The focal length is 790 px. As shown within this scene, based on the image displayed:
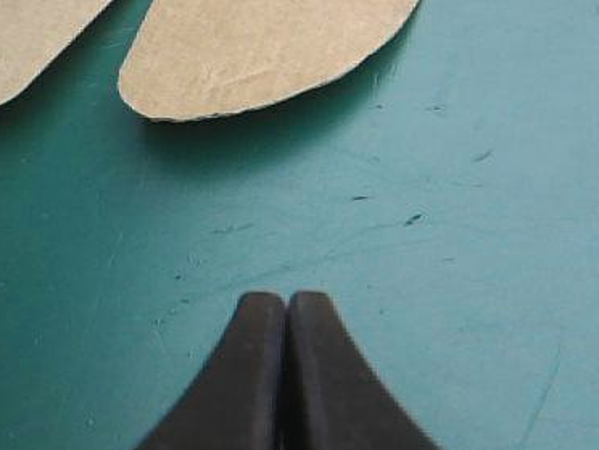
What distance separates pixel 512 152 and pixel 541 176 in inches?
0.47

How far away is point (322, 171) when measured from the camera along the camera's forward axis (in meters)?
0.26

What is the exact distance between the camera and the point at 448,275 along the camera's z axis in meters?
0.25

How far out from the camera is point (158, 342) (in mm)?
248

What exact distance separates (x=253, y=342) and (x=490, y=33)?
205 millimetres

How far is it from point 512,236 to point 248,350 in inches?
6.75

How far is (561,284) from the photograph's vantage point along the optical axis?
0.25 m

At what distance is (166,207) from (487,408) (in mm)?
116

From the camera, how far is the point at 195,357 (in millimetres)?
246

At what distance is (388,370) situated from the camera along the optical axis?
0.24 meters

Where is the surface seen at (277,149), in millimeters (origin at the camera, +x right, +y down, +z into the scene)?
(-7, -25, 266)

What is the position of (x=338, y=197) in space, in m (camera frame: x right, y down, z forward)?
(0.013, -0.009, 0.260)

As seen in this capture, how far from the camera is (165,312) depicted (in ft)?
0.82

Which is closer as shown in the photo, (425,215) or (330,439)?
(330,439)

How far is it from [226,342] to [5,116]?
0.657 feet

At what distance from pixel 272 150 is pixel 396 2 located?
0.227 feet

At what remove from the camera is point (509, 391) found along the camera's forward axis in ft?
0.79

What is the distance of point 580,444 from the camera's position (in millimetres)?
237

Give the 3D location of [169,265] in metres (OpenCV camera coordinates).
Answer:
(-0.041, 0.013, 0.255)

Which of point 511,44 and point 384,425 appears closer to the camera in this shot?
point 384,425

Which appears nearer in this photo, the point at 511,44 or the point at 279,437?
the point at 279,437
